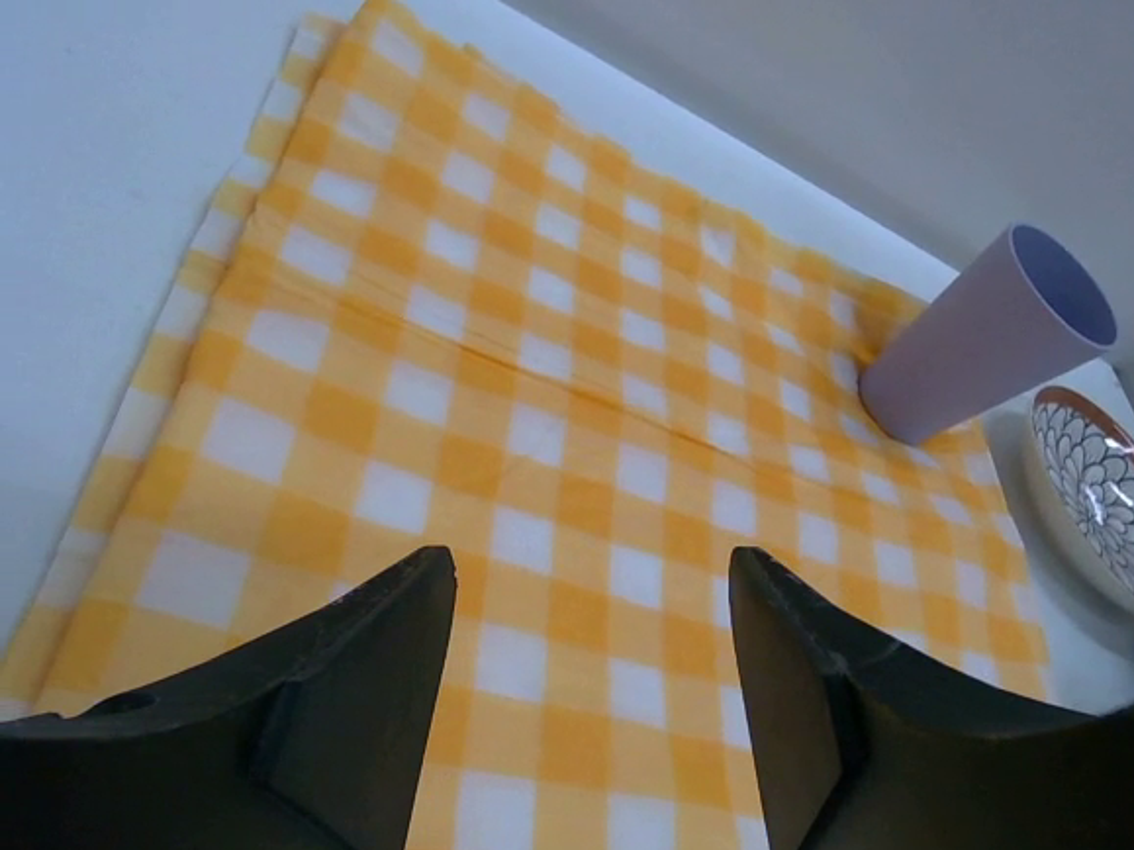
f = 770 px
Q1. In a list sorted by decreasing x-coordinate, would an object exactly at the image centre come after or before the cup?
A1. after

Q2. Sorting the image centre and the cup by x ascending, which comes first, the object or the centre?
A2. the centre

